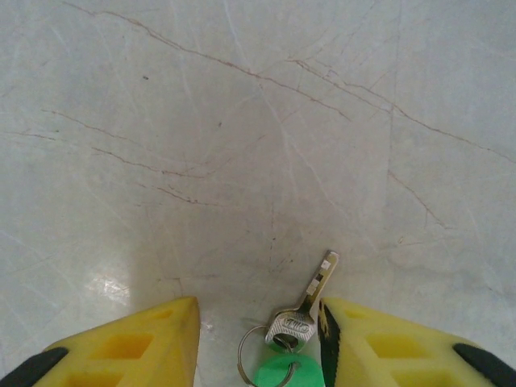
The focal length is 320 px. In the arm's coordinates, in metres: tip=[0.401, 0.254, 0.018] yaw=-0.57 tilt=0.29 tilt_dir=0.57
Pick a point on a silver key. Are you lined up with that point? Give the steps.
Silver key: at (293, 326)
Where the gripper would land: (258, 310)
Error right in the image ≈ 0.010 m
Error up in the image ≈ -0.005 m
Image right, in the arm's axes = (cos(yaw), sin(yaw)) = (cos(-0.57), sin(-0.57)) = (0.842, -0.540)
Image up, in the arm's axes = (-sin(yaw), cos(yaw)) = (0.540, 0.842)
Move = error right × image right + error up × image up = 0.010 × (0.842, -0.540) + (-0.005) × (0.540, 0.842) = (0.006, -0.010) m
Goal = tip + move = (0.401, 0.254) + (0.006, -0.010) = (0.407, 0.244) m
Distance to move = √(0.006² + (-0.010)²) = 0.012 m
Lined up (within 0.02 m)? 0.012 < 0.02, so yes
